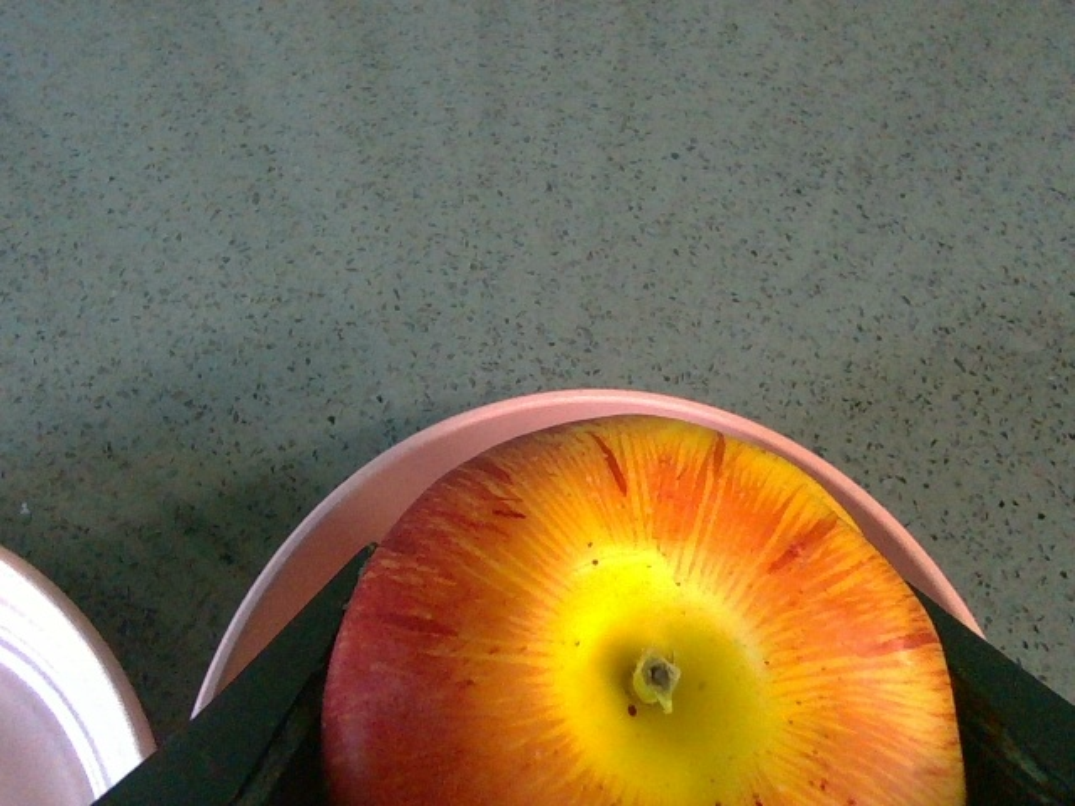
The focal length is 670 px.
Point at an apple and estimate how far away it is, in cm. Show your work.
Position in the image: (629, 612)
Edges: (348, 610), (922, 610)
Size in pixels = 922 - 348 = 574 px
Real size ~ 6.0 cm
Distance from the camera = focal length * real size / size in pixels = 670 * 6.0 / 574 = 7.0 cm
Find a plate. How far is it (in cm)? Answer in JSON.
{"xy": [363, 507], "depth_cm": 12.2}
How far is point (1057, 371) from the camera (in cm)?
20.9
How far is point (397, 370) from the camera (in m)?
0.201
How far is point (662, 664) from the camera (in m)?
0.067
